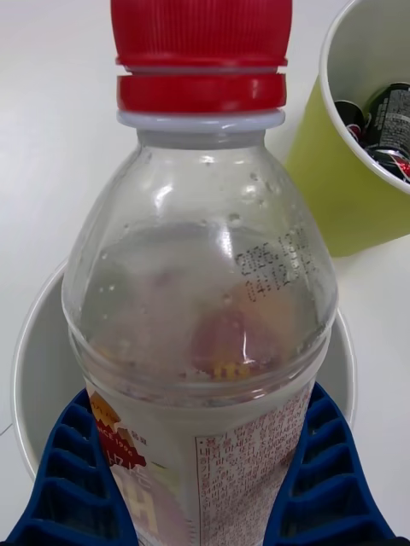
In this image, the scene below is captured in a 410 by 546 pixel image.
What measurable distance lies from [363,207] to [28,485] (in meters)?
0.420

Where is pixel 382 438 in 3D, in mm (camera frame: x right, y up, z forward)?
(221, -203, 413)

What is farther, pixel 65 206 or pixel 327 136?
pixel 65 206

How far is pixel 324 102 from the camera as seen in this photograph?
0.252 meters

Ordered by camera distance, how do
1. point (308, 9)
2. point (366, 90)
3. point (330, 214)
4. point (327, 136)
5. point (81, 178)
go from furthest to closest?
point (308, 9), point (81, 178), point (366, 90), point (330, 214), point (327, 136)

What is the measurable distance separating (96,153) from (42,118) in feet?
0.292

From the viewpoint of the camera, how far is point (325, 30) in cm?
53.2

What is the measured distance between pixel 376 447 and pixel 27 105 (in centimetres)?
62.6

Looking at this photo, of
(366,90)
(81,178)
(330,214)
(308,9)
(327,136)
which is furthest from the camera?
(308,9)

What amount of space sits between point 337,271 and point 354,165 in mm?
227

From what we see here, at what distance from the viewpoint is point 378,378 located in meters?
0.428

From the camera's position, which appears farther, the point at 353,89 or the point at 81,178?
the point at 81,178

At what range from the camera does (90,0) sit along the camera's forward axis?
487 millimetres

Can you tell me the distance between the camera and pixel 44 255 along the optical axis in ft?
1.304

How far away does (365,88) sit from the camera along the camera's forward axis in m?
0.367

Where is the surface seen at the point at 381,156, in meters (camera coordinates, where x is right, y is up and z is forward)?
(0.178, 0.119, 0.334)

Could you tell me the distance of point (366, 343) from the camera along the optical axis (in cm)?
43.6

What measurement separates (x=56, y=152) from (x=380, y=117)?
38.3 cm

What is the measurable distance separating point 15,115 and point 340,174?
0.412 meters

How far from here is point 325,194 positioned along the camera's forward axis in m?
0.322

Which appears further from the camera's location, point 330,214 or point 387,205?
point 330,214

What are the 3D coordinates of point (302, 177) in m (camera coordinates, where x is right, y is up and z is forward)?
(0.102, 0.100, 0.345)

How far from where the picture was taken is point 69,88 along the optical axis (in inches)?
17.77
